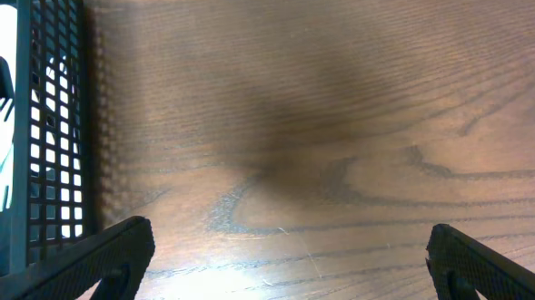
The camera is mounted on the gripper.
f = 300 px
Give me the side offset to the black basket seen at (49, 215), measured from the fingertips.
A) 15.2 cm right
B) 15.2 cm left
B
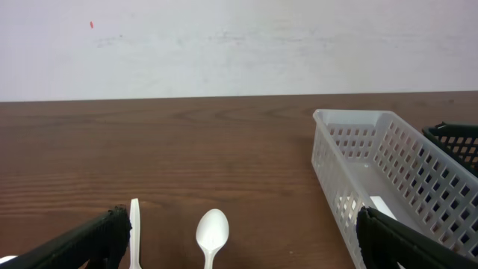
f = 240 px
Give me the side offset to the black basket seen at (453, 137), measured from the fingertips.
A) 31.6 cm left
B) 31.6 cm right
B
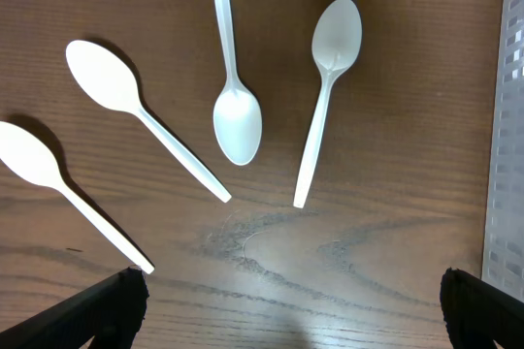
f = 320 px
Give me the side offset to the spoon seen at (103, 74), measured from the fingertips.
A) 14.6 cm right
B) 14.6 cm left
B
